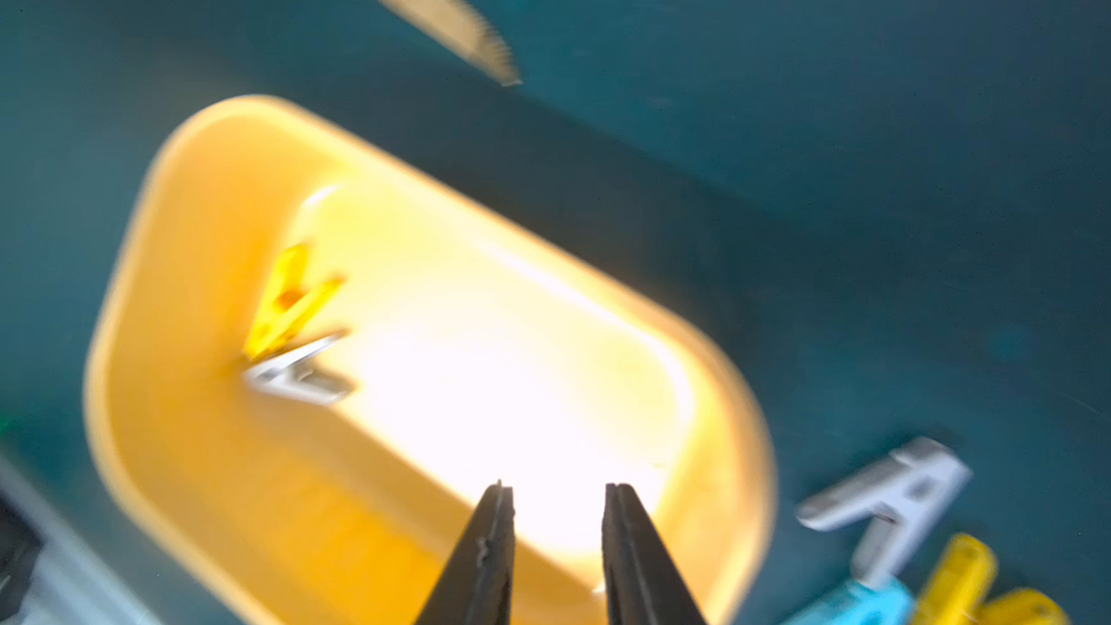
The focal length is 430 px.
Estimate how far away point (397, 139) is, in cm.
22.0
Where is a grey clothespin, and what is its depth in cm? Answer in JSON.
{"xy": [283, 375], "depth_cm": 22.6}
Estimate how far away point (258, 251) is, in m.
0.216
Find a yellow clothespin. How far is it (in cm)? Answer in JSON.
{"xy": [292, 303], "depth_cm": 22.8}
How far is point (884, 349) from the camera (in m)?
0.167
